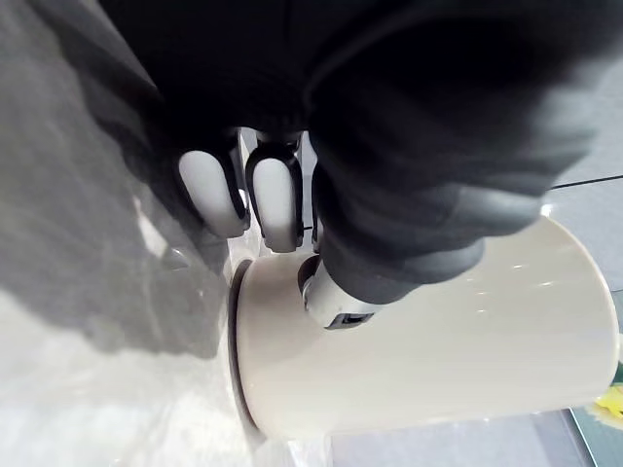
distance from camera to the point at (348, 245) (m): 0.07
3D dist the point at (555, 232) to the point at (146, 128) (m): 0.15
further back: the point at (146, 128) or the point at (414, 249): point at (146, 128)
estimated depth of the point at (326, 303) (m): 0.10
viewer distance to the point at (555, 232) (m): 0.12
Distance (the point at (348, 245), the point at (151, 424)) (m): 0.06
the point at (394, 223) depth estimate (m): 0.06
